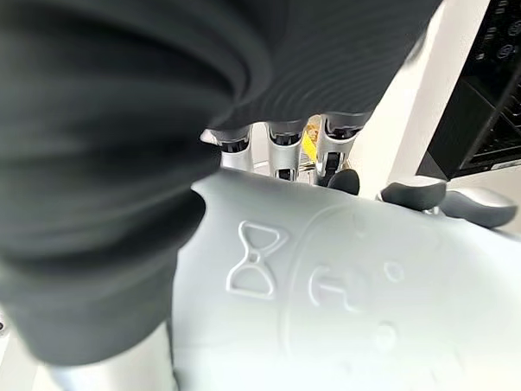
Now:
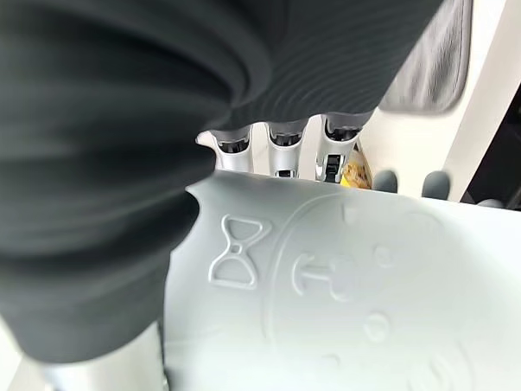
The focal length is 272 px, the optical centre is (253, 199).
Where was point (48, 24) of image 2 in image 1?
on the gripper
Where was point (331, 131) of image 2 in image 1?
on the gripper
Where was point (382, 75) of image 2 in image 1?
on the gripper
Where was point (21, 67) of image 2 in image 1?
on the gripper
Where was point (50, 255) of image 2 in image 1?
on the gripper
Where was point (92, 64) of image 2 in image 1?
on the gripper
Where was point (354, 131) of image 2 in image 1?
on the gripper
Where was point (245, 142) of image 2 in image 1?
on the gripper
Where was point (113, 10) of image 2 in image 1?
on the gripper
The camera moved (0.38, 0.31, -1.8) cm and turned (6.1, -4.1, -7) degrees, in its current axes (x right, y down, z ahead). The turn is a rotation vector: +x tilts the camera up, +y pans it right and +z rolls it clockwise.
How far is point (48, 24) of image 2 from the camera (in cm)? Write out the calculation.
Same point in image 1: it moves with the camera, so can't triangulate
Depth by eye ≈ 4.0 cm
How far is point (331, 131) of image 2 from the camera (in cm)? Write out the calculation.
Same point in image 1: it moves with the camera, so can't triangulate
Depth by eye ≈ 12.9 cm
